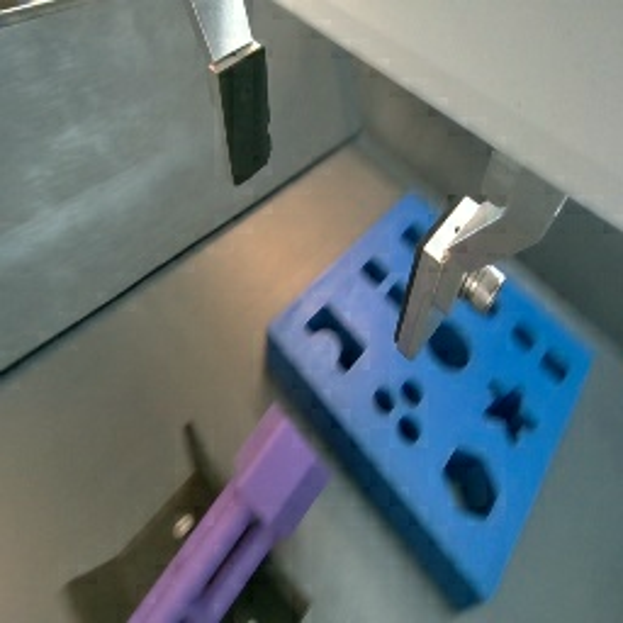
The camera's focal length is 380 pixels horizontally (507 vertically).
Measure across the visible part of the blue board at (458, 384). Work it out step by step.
True size: about 23.9 cm
Opposite edges: (358, 481), (541, 306)
Size in pixels = sqrt((541 - 358)^2 + (481 - 306)^2) = 253 px
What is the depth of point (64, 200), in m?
0.362
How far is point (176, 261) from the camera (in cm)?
42.4
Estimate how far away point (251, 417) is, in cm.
35.2
